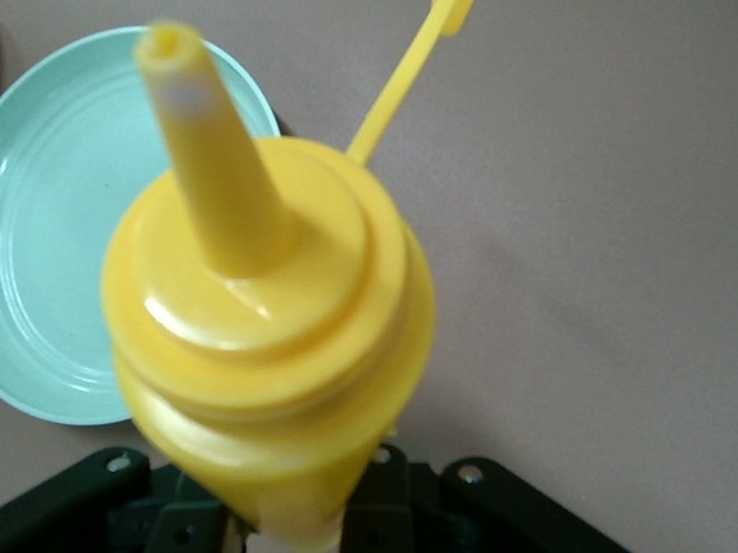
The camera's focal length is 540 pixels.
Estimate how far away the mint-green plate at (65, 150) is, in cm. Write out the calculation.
Physical size ~ 18.9 cm
Edges: (20, 409), (78, 41)
Size in pixels = sqrt((78 - 20)**2 + (409 - 41)**2) = 373 px
Distance = focal length * physical size / size in pixels = 540 * 18.9 / 373 = 27.4 cm
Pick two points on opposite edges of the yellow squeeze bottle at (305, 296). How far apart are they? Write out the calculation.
Physical size ~ 4.9 cm
Edges: (104, 267), (432, 315)
Size in pixels = sqrt((432 - 104)**2 + (315 - 267)**2) = 331 px
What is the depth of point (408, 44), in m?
0.27
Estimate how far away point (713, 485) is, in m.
0.20
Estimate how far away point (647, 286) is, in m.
0.22
